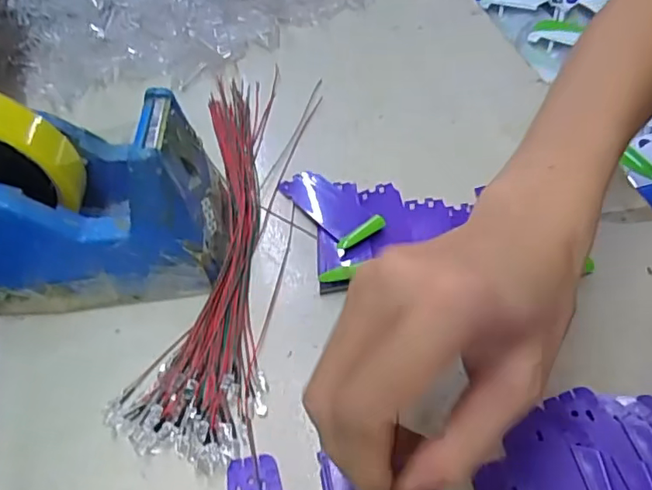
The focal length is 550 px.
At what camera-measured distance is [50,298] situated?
0.999 ft

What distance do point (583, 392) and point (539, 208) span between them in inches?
3.75

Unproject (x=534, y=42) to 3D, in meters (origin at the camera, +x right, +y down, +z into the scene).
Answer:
(0.245, -0.236, 0.637)

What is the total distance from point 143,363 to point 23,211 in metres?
0.09

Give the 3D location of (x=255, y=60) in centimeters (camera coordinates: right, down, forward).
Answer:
(-5.6, -14.9, 45.2)

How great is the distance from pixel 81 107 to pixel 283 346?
0.27 m

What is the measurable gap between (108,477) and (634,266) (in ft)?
0.95

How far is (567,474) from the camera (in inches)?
8.74

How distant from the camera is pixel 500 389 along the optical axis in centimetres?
17.1

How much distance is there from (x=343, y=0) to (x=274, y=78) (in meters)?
0.12

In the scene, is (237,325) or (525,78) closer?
(237,325)

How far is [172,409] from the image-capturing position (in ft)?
0.87

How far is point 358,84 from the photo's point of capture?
1.372 ft

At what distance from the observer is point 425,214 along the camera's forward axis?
12.84 inches

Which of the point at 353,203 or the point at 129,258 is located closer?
the point at 129,258

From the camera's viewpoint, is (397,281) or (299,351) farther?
(299,351)

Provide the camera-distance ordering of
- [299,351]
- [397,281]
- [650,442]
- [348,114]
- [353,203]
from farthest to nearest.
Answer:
[348,114], [353,203], [299,351], [650,442], [397,281]

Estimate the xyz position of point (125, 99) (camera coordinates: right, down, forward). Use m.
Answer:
(-0.155, -0.113, 0.439)

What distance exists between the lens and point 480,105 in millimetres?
397

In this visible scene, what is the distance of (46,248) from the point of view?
279 mm

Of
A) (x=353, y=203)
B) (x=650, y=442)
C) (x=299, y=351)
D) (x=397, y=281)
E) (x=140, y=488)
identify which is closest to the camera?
(x=397, y=281)

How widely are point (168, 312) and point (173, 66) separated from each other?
229 mm

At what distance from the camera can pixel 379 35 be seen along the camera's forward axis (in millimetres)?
460
